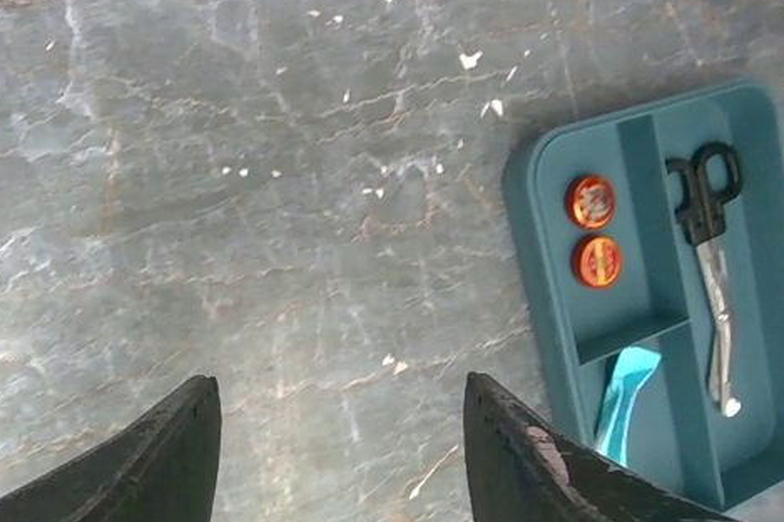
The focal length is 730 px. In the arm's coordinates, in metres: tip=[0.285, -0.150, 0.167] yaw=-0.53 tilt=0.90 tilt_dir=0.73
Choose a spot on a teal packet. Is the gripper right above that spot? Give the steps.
Teal packet: pixel (626, 400)
Where the gripper would land: (208, 333)
Error right in the image ≈ 0.208 m
Error up in the image ≈ -0.042 m
Image right, in the arm's axes = (cos(yaw), sin(yaw)) = (cos(-0.53), sin(-0.53)) = (0.863, -0.506)
Image up, in the arm's axes = (-sin(yaw), cos(yaw)) = (0.506, 0.863)
Move = error right * image right + error up * image up = 0.208 * (0.863, -0.506) + (-0.042) * (0.506, 0.863) = (0.158, -0.141) m
Goal = tip + move = (0.285, -0.150) + (0.158, -0.141) = (0.443, -0.291) m
Length of the move = sqrt(0.158^2 + (-0.141)^2) = 0.212 m
Lined up (within 0.02 m)? 0.212 >= 0.02, so no
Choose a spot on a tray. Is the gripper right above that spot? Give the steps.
Tray: pixel (532, 233)
Where the gripper would land: (208, 333)
Error right in the image ≈ 0.140 m
Error up in the image ≈ 0.042 m
Image right, in the arm's axes = (cos(yaw), sin(yaw)) = (cos(-0.53), sin(-0.53)) = (0.863, -0.506)
Image up, in the arm's axes = (-sin(yaw), cos(yaw)) = (0.506, 0.863)
Move = error right * image right + error up * image up = 0.140 * (0.863, -0.506) + 0.042 * (0.506, 0.863) = (0.142, -0.035) m
Goal = tip + move = (0.285, -0.150) + (0.142, -0.035) = (0.427, -0.185) m
Length of the move = sqrt(0.142^2 + (-0.035)^2) = 0.146 m
Lined up (within 0.02 m)? 0.146 >= 0.02, so no
